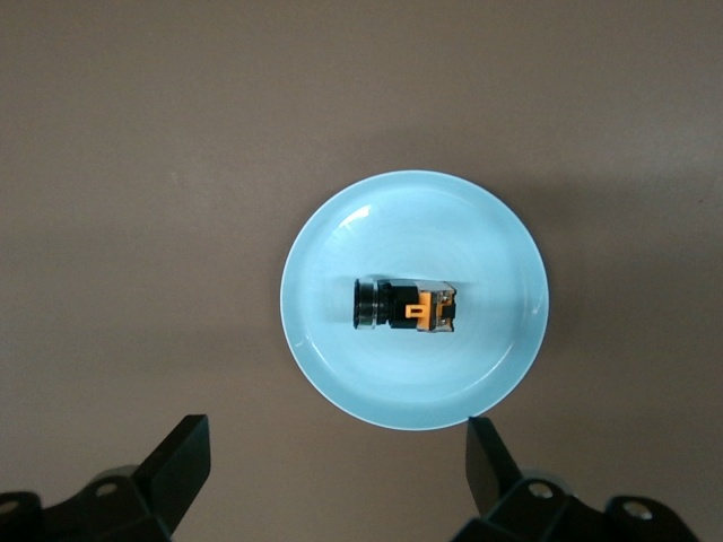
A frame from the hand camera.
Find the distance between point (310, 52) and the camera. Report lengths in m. 0.30 metres.
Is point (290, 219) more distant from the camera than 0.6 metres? Nope.
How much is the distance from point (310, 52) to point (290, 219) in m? 0.12 metres.
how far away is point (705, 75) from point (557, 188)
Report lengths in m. 0.11 metres.
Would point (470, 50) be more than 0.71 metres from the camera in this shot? Nope.
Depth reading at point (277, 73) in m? 0.31 metres.
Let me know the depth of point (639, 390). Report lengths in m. 0.32 metres.
